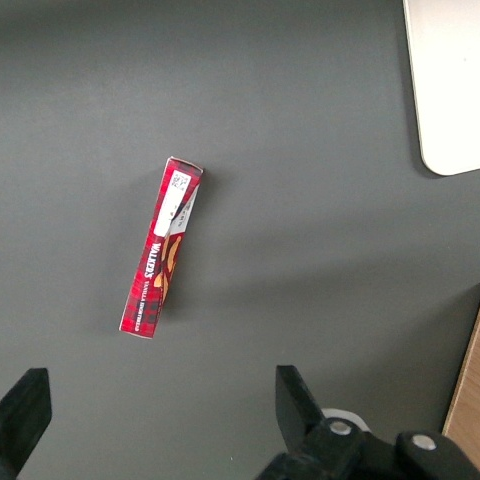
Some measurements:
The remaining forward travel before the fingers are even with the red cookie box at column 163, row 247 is 284mm.
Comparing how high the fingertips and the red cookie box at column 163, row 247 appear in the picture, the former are lower.
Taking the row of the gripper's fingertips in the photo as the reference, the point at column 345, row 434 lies below it.
